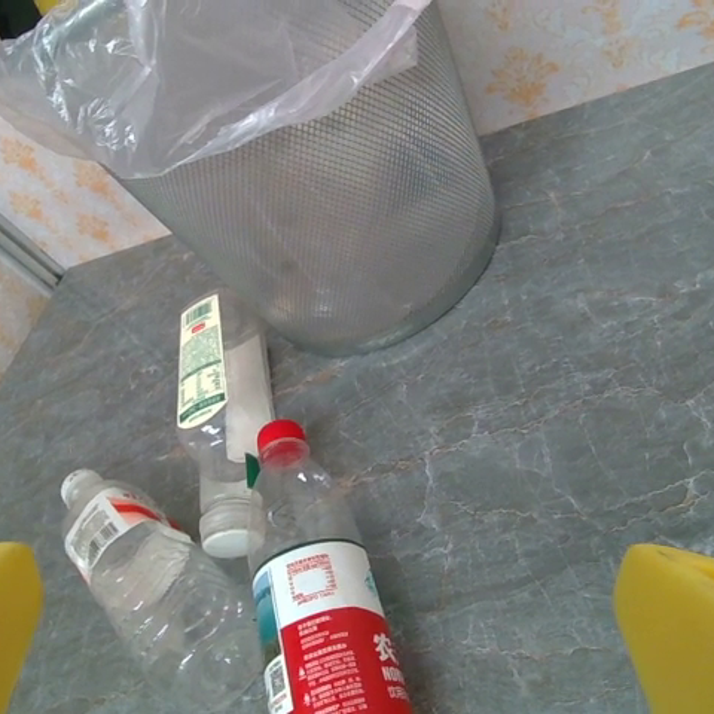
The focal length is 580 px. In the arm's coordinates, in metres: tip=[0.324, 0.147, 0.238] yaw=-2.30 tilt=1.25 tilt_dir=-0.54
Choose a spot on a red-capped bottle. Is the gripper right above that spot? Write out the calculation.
Red-capped bottle: pixel (330, 661)
Where the gripper would land: below the image
Error right in the image ≈ -0.094 m
Error up in the image ≈ 0.036 m
Image right, in the arm's axes = (cos(yaw), sin(yaw)) = (cos(-2.30), sin(-2.30)) = (-0.666, -0.746)
Image up, in the arm's axes = (-sin(yaw), cos(yaw)) = (0.746, -0.666)
Move = error right * image right + error up * image up = -0.094 * (-0.666, -0.746) + 0.036 * (0.746, -0.666) = (0.089, 0.046) m
Goal = tip + move = (0.324, 0.147) + (0.089, 0.046) = (0.413, 0.193) m
Distance to move = sqrt(0.089^2 + 0.046^2) = 0.100 m
Lined up (within 0.02 m)? 0.100 >= 0.02, so no
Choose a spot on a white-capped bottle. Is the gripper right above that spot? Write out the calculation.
White-capped bottle: pixel (182, 618)
Where the gripper would land: below the image
Error right in the image ≈ -0.187 m
Error up in the image ≈ 0.070 m
Image right, in the arm's axes = (cos(yaw), sin(yaw)) = (cos(-2.30), sin(-2.30)) = (-0.666, -0.746)
Image up, in the arm's axes = (-sin(yaw), cos(yaw)) = (0.746, -0.666)
Move = error right * image right + error up * image up = -0.187 * (-0.666, -0.746) + 0.070 * (0.746, -0.666) = (0.177, 0.093) m
Goal = tip + move = (0.324, 0.147) + (0.177, 0.093) = (0.501, 0.240) m
Distance to move = sqrt(0.177^2 + 0.093^2) = 0.200 m
Lined up (within 0.02 m)? 0.200 >= 0.02, so no
